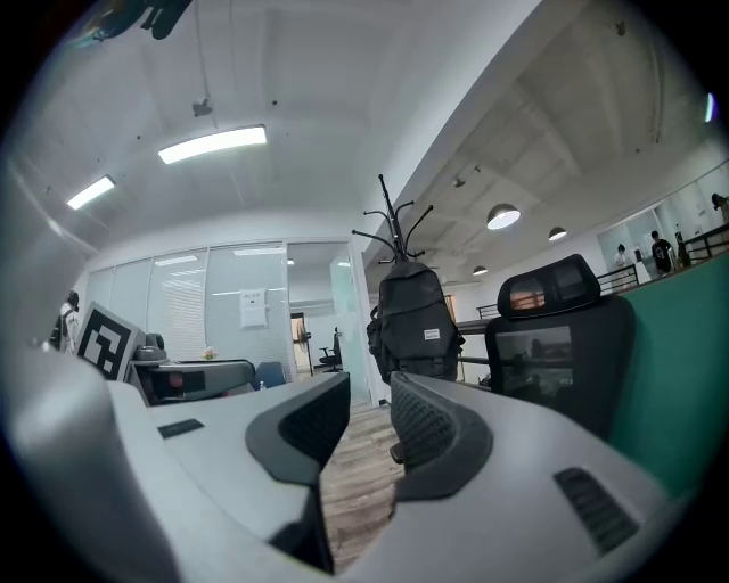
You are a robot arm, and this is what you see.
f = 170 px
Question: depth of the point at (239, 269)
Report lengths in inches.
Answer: 75.5in

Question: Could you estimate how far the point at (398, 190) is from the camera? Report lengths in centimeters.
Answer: 141.1cm

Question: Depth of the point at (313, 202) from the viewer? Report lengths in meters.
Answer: 2.413m

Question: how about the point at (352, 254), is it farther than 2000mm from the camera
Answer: yes

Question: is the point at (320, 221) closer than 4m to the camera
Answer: yes

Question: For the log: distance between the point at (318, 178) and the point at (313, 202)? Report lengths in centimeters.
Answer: 40.8cm

